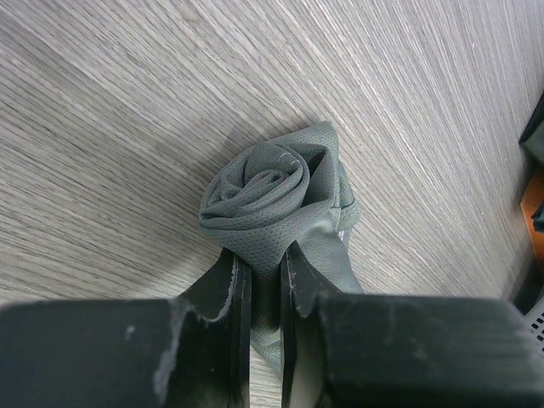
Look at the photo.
**Where along the depth axis is point (x=246, y=246), counting from the camera, in mm? Answer in JSON.**
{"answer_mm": 114}

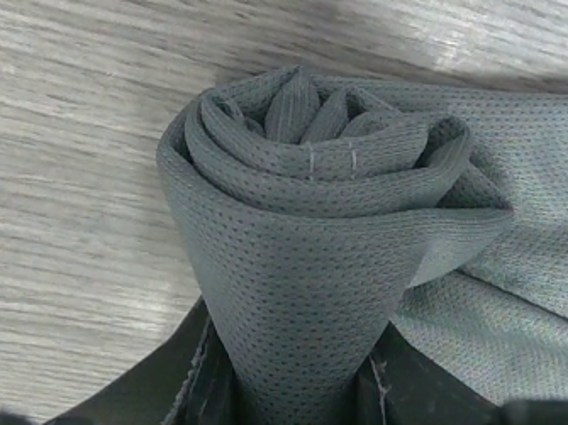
**Where along the depth axis is point (x=204, y=419), counting from the camera, in mm? Answer in JSON.**
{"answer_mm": 83}

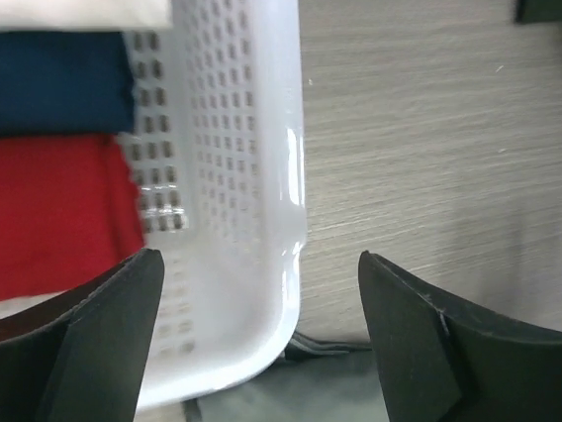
**Where along the depth axis is point (x=116, y=398), counting from the camera, in mm? Answer in JSON.**
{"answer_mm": 99}

